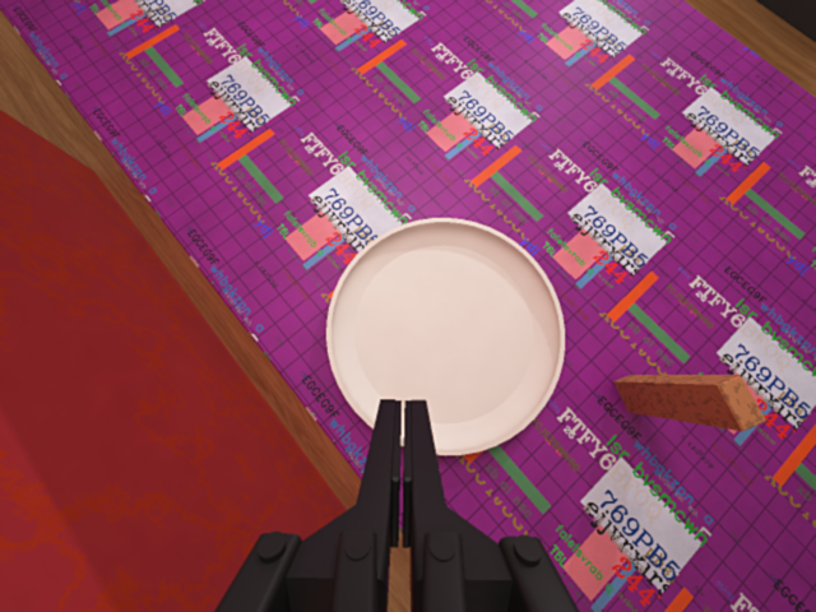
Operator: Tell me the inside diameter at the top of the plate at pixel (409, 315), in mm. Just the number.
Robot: 163
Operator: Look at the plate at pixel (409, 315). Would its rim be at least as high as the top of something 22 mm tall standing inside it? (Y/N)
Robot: N
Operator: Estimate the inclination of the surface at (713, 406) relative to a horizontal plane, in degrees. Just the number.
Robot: 90
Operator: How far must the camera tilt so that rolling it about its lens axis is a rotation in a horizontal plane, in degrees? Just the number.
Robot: 12
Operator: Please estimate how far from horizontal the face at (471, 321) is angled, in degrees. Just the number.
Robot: 0
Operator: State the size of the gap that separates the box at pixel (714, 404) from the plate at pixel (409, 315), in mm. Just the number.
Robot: 44
